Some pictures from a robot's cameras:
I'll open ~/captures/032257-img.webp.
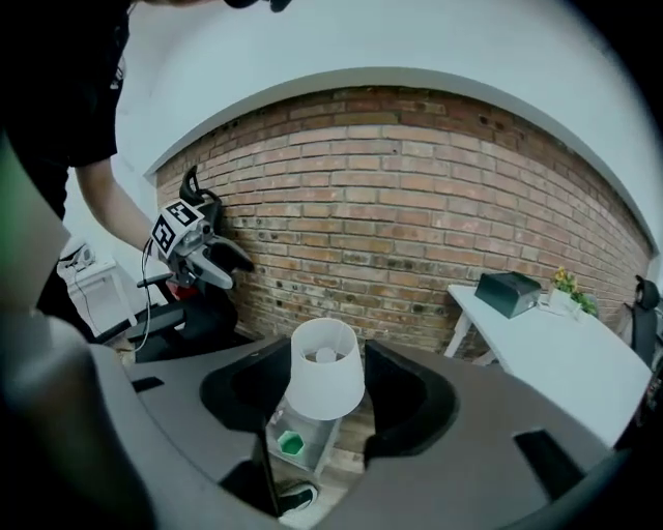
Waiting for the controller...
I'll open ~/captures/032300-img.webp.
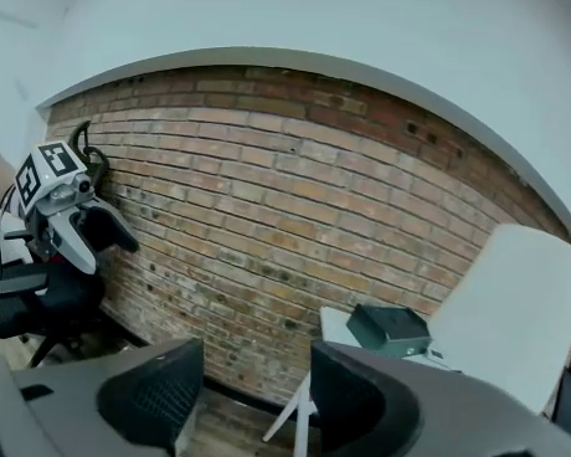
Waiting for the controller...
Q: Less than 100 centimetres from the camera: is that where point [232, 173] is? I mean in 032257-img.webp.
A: Yes
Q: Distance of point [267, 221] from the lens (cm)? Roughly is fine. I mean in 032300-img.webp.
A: 62
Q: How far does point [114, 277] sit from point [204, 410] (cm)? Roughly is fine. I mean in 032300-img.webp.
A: 86
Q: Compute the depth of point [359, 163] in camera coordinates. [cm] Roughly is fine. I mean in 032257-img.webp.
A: 50
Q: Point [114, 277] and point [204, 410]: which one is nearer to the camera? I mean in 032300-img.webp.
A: point [204, 410]
